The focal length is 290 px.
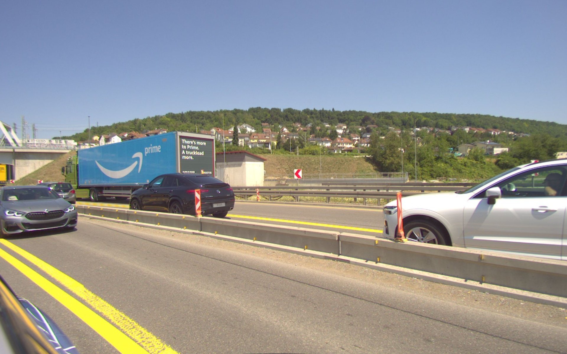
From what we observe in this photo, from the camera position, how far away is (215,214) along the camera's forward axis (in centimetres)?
898

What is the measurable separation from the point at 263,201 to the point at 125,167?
31.0 ft

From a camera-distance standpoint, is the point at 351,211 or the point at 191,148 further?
the point at 191,148

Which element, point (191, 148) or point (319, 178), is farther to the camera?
point (319, 178)

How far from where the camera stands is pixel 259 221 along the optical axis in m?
9.87

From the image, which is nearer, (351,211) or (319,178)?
(351,211)

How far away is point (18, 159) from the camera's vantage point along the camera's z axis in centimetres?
6577

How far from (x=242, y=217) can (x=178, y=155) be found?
6.53 m

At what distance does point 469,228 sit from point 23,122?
103m

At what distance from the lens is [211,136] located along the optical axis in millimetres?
16533

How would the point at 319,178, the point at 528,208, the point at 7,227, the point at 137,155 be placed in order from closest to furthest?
the point at 528,208 < the point at 7,227 < the point at 137,155 < the point at 319,178

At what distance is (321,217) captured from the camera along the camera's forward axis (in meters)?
10.2

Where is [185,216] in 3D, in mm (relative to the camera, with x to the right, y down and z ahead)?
(-2484, 1045, 7833)

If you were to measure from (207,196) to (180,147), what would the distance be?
858cm

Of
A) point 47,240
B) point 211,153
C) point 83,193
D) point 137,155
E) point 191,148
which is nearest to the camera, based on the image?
point 47,240

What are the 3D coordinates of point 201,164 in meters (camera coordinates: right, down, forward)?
(-4.21, -0.62, 15.99)

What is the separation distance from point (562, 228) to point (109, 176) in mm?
22596

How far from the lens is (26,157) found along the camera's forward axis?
66449mm

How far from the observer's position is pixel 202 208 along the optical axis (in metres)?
7.83

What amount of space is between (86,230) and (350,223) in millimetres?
8109

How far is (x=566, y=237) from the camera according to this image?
366cm

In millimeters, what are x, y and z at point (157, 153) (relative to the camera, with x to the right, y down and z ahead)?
(-6837, -1240, 16622)

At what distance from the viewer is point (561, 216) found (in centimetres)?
367
